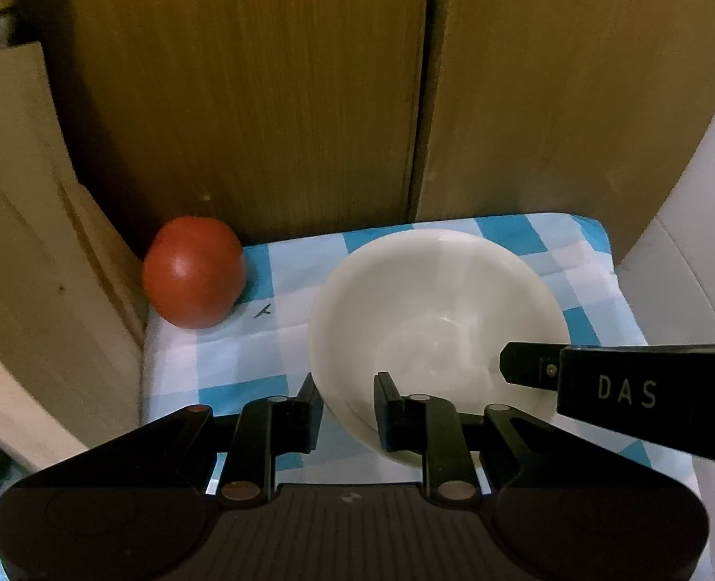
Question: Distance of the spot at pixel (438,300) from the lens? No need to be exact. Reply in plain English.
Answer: The distance between the lens and the spot at pixel (438,300) is 0.19 metres.

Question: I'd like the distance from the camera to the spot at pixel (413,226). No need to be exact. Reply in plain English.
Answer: The image puts the spot at pixel (413,226) at a depth of 0.28 metres.

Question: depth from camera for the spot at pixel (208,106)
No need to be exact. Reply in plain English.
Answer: Along the camera's viewing axis, the spot at pixel (208,106) is 0.18 metres out.

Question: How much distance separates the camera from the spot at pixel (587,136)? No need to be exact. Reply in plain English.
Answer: The spot at pixel (587,136) is at a depth of 0.24 metres.

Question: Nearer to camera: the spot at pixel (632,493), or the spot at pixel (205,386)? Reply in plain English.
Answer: When the spot at pixel (632,493) and the spot at pixel (205,386) are compared by distance to the camera, the closer is the spot at pixel (632,493).

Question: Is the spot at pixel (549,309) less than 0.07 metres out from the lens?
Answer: No.

